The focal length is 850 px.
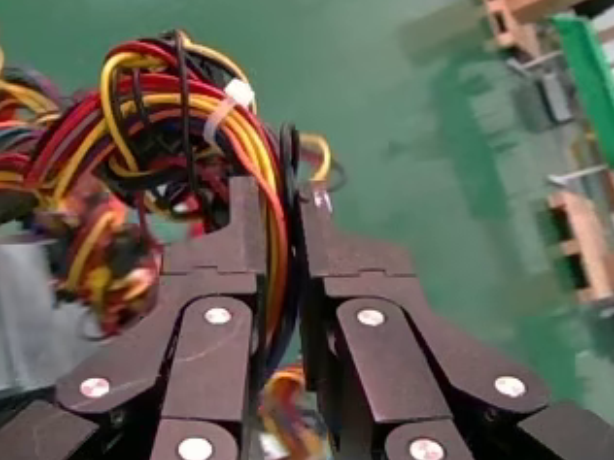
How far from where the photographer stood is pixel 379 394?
102 millimetres

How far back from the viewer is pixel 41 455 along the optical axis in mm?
90

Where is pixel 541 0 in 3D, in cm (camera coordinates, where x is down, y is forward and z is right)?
(-141.8, 533.4, 142.7)

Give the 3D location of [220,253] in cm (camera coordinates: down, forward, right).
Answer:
(0.4, 13.5, -1.4)

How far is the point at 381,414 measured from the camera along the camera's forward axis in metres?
0.098

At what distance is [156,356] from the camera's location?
0.109 meters

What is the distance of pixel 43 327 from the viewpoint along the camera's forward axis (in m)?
0.360

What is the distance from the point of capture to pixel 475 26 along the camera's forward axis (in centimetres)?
535.3

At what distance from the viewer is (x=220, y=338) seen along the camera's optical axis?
111 millimetres

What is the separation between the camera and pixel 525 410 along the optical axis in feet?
0.326

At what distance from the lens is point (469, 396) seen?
10.3 cm
